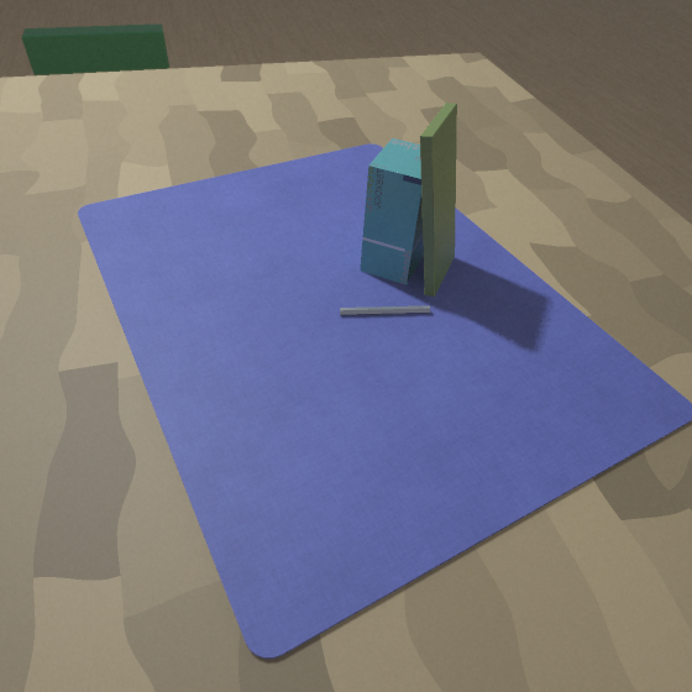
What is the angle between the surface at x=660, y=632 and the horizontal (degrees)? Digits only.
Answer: 0
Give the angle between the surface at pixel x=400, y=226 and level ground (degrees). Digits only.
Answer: 90
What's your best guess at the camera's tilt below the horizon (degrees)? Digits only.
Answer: 46
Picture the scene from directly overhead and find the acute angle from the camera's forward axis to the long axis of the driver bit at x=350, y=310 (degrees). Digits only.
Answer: 82
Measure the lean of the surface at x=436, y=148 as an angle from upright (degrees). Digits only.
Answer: 10
